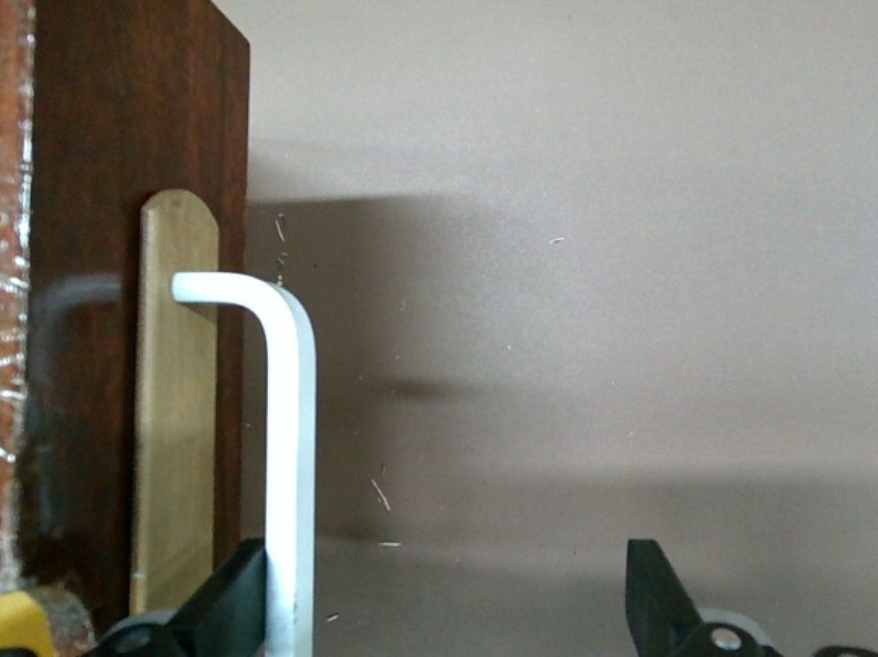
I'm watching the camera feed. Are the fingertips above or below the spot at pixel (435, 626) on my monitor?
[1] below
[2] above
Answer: 2
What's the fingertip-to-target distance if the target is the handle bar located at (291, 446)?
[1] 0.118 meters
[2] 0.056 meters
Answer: 2
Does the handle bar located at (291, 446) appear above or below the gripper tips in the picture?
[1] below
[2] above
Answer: 2
